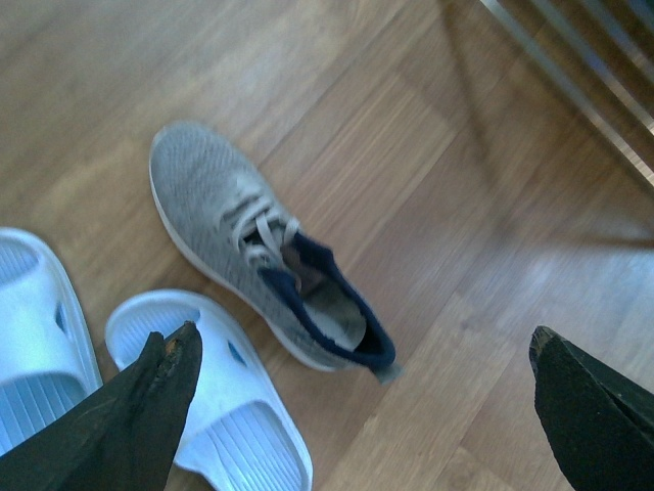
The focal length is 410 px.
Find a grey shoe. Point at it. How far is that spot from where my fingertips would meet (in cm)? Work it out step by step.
Where the fingertips would meet: pixel (362, 337), depth: about 10.2 cm
Grey shoe: pixel (221, 212), depth: about 33.4 cm
Forward = object depth - fingertip depth = 33.4 - 10.2 = 23.2 cm
Right of the fingertips: about -9.5 cm
Down from the fingertips: about -5.4 cm
Distance = sqrt(forward^2 + right^2 + down^2) = sqrt(23.2^2 + (-9.5)^2 + (-5.4)^2) = 25.6 cm
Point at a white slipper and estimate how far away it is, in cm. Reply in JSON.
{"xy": [241, 440], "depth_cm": 32.0}
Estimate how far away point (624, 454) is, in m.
0.071
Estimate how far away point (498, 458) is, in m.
0.419
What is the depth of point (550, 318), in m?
0.448
